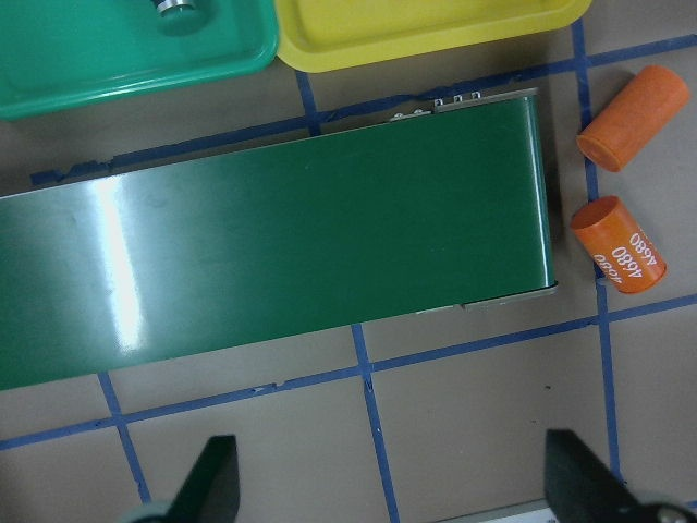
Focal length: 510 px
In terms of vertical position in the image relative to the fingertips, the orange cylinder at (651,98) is further up.
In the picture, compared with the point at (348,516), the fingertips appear higher.
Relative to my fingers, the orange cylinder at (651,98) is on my right.
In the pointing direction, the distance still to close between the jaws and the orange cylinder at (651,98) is 10 in.
